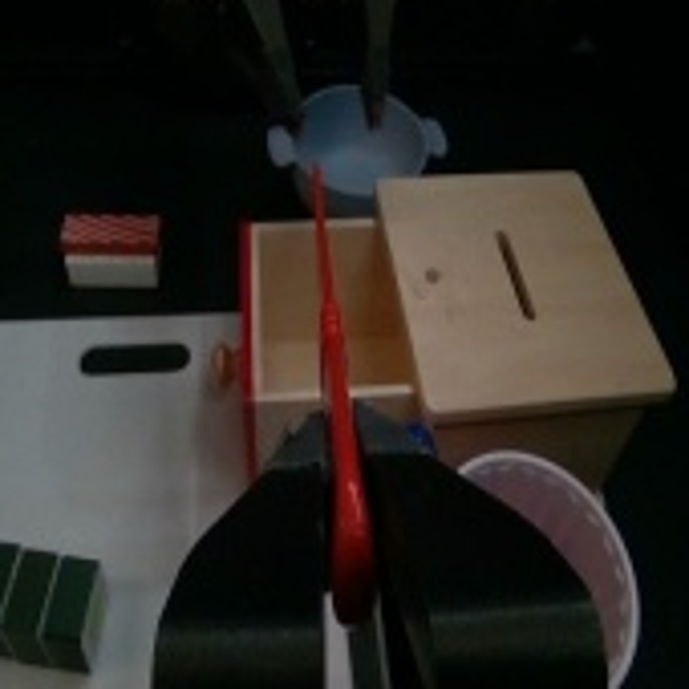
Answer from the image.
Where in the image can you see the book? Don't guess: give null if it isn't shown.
null

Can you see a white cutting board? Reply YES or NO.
YES

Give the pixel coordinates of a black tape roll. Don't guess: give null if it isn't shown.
null

